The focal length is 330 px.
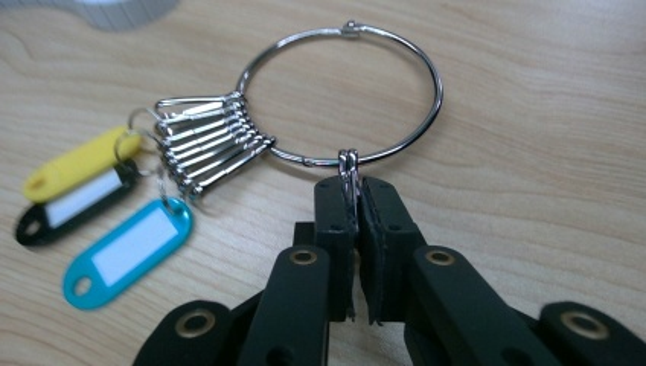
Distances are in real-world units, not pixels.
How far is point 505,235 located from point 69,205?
0.159 m

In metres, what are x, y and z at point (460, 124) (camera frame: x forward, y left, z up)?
(0.138, -0.058, 0.024)

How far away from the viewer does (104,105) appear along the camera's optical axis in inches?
5.99

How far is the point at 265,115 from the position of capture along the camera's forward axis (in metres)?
0.145

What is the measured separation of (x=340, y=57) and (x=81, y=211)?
0.416ft

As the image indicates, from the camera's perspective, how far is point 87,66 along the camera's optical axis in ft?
0.542

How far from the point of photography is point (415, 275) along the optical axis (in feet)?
0.225

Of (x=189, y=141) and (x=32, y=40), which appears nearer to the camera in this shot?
(x=189, y=141)

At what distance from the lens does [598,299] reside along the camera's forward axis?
10.5 centimetres

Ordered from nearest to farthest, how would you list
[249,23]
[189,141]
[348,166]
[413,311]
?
[413,311] < [348,166] < [189,141] < [249,23]

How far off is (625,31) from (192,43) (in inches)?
8.42

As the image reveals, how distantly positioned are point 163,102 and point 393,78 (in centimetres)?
10.6

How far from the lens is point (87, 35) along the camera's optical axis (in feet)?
0.579

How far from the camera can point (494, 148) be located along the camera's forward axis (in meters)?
0.132

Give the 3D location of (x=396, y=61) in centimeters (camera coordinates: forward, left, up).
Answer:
(15.7, -3.5, 5.7)

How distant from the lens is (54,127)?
0.148 metres

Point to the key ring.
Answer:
(343, 95)

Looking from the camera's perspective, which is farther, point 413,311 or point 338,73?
point 338,73
